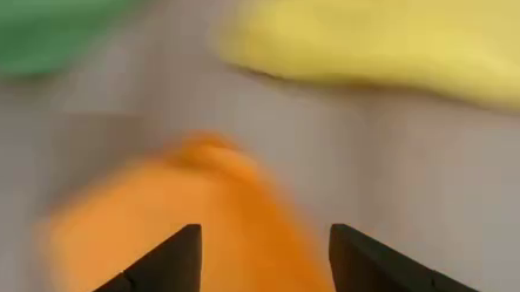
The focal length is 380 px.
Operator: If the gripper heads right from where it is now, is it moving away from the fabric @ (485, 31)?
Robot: no
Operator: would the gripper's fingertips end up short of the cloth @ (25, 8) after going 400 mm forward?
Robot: no
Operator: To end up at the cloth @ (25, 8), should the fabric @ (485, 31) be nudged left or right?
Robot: left
